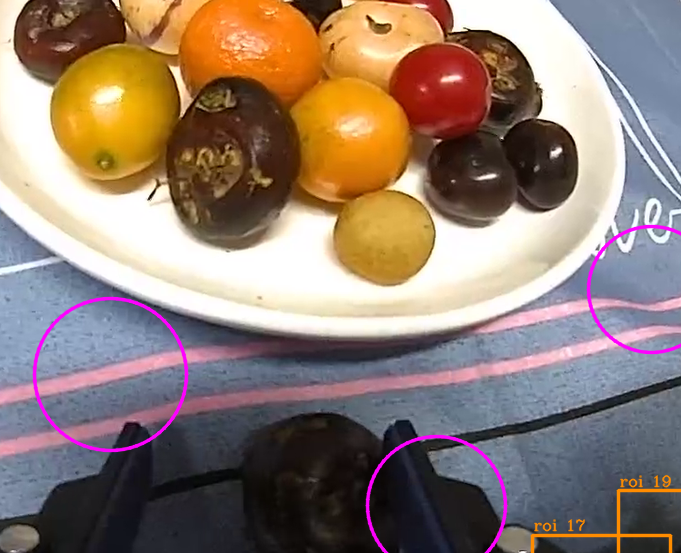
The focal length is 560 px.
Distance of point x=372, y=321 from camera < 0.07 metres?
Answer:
No.
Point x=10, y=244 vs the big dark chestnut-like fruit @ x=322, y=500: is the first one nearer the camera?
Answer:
No.
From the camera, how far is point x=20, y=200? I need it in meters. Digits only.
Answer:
0.118
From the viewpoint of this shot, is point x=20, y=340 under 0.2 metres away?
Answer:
Yes.
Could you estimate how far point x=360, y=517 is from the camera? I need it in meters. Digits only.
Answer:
0.113
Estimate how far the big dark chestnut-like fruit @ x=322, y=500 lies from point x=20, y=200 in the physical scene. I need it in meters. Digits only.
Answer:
0.100
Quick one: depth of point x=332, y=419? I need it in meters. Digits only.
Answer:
0.129
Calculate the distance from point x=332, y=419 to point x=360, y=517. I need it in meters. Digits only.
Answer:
0.025
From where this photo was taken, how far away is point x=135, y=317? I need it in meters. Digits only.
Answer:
0.146
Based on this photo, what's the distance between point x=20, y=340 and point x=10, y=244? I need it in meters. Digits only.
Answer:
0.032
